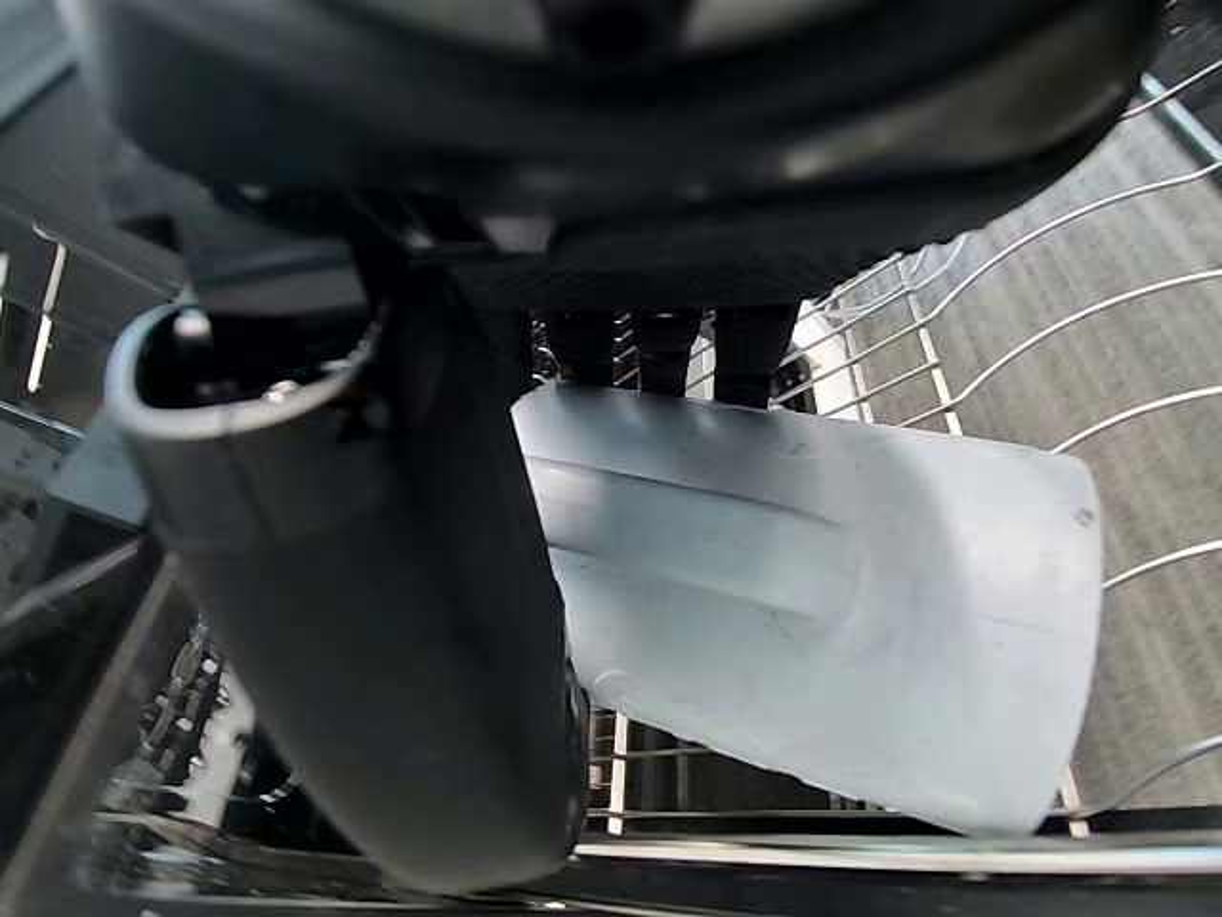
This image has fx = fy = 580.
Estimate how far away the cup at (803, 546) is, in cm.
10.6
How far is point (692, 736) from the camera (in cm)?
9.8
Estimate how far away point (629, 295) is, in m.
0.078
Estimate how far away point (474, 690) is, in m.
0.061
